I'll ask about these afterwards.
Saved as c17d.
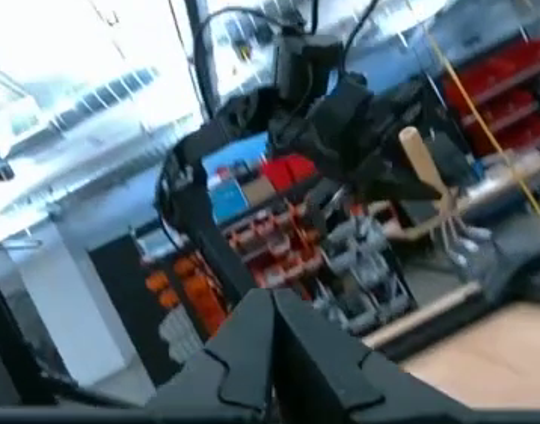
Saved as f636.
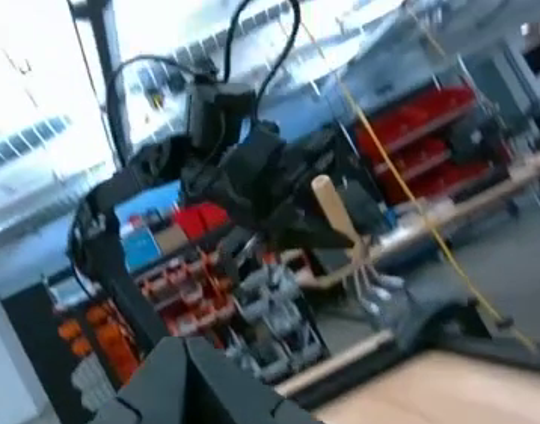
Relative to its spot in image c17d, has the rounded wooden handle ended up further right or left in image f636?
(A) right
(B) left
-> (B)
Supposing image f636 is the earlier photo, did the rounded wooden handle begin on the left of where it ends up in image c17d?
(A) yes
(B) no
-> (A)
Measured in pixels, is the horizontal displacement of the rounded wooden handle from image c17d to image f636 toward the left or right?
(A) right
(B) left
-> (B)
